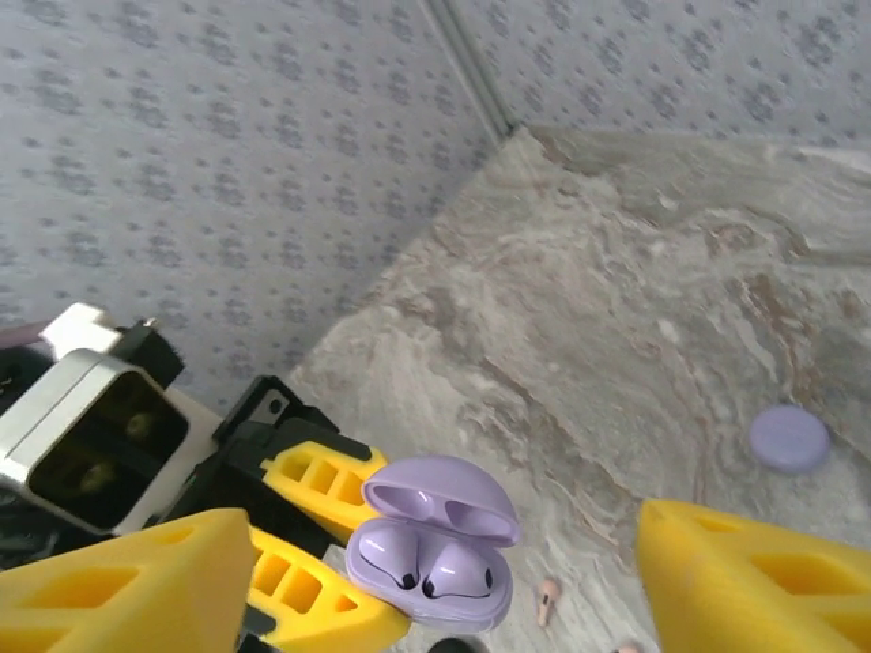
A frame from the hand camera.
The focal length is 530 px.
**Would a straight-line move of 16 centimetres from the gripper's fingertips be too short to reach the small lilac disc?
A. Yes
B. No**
A.

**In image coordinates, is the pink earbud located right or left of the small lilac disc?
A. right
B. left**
B.

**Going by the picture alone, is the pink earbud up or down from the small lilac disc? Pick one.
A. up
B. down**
B.

